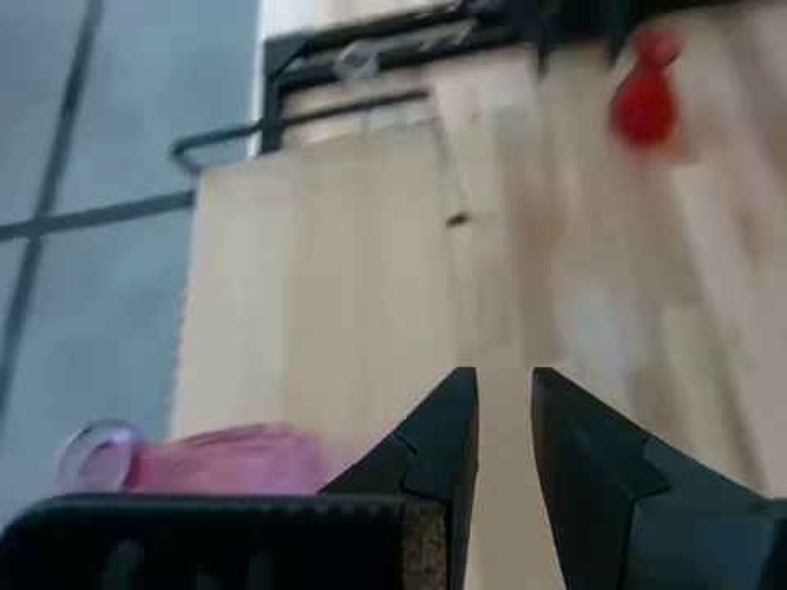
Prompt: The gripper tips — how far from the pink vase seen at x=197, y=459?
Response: 7.4 inches

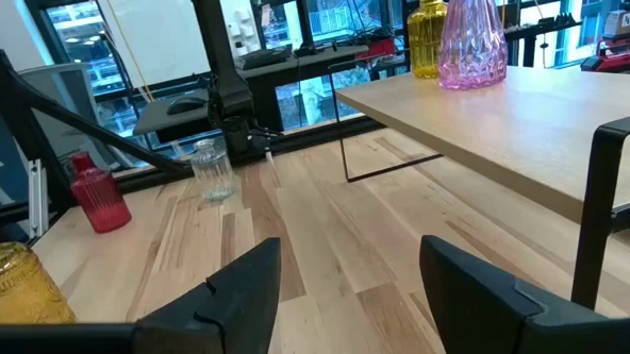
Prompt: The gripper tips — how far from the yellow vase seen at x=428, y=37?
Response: 15.7 inches

